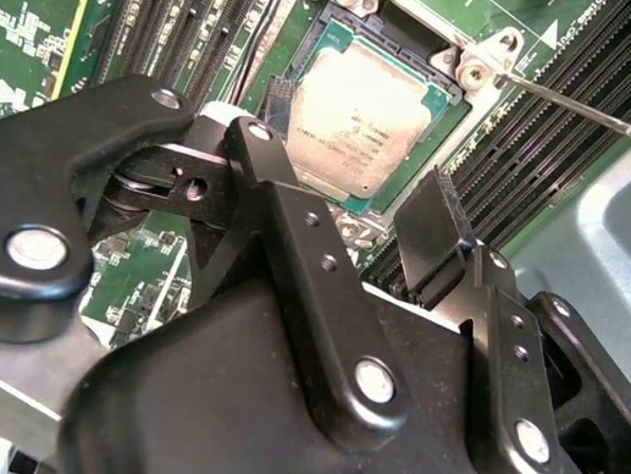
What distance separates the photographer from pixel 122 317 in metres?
0.23

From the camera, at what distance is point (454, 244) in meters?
0.13

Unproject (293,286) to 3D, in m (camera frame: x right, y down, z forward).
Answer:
(-0.003, 0.008, 0.077)

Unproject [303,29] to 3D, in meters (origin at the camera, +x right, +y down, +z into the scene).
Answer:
(-0.004, -0.063, 0.145)

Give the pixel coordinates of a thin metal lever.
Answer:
(618, 121)

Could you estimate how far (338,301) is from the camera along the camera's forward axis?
0.08m

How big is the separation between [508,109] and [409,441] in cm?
12.8

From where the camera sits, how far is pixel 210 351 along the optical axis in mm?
66

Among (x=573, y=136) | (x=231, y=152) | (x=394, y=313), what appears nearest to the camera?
(x=394, y=313)

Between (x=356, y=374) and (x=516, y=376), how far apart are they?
36mm

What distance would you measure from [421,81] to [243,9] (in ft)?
0.19

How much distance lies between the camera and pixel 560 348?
0.12 m

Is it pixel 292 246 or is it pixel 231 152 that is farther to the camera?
pixel 231 152

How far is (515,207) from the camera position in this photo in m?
0.18

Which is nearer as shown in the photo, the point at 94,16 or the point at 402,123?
the point at 94,16

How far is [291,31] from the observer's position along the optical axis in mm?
145

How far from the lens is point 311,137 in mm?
158

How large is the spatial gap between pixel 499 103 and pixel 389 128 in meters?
0.04
